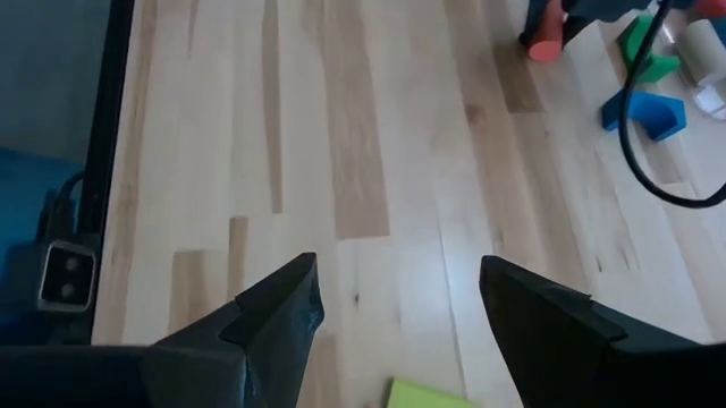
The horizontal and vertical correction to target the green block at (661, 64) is 28 cm right and 6 cm up.
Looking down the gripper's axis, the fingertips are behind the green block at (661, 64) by 30 cm.
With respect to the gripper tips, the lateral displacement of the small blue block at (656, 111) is 27 cm right.
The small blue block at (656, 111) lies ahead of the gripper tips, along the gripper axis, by 27 cm.
